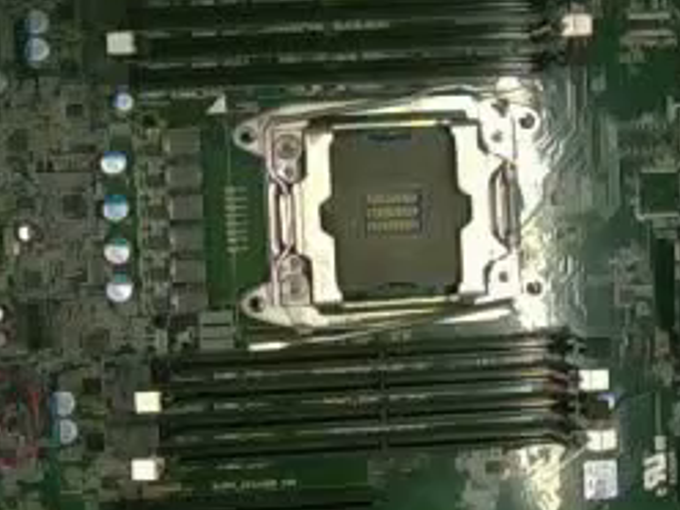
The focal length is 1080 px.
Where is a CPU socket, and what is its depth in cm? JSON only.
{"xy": [390, 209], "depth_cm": 35.8}
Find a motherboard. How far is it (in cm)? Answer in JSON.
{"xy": [286, 245], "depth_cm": 35.5}
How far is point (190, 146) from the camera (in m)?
0.355
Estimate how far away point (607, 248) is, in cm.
36.3
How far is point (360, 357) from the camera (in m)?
0.360
